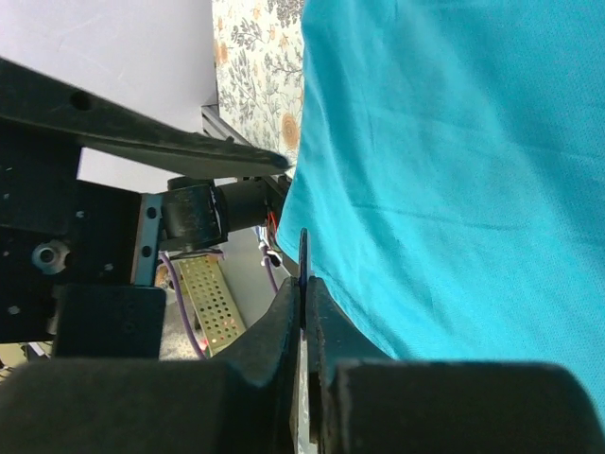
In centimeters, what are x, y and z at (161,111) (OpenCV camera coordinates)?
(-25.4, -20.8, 73.7)

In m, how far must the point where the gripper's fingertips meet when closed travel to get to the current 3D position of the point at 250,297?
0.62

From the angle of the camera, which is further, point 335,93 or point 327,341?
point 335,93

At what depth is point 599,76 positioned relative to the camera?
0.17m

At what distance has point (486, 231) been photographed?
0.24m

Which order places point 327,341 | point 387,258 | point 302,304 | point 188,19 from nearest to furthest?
point 327,341 < point 302,304 < point 387,258 < point 188,19

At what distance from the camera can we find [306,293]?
0.396 ft

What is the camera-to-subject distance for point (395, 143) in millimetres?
300

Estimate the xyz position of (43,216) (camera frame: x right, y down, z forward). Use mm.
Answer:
(-105, -4, 165)

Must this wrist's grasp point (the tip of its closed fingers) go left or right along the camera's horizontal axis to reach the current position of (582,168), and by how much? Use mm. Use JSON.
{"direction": "right", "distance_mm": 129}

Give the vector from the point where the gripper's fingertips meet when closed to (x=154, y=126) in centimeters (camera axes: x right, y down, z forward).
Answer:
(-5.7, -5.8, 0.7)

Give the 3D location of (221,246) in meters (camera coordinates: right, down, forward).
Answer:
(-0.171, 0.041, 0.869)

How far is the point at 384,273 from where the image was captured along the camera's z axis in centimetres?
34.1

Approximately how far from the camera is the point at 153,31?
667mm

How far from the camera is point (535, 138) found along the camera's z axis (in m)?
0.20

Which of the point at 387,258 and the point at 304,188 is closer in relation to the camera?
the point at 387,258

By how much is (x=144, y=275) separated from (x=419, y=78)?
0.672 feet

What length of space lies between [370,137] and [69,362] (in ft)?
1.02

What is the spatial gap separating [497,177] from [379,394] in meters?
0.23

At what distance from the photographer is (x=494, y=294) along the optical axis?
0.25m

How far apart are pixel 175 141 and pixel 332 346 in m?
0.11

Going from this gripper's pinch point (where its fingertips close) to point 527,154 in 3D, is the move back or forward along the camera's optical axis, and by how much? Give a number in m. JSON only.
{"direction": "forward", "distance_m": 0.060}

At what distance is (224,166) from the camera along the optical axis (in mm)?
168

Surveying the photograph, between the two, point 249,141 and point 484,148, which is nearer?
point 484,148

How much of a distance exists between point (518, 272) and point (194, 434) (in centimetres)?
23.9

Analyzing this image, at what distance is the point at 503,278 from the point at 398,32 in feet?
0.56

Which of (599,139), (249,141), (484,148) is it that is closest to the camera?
(599,139)
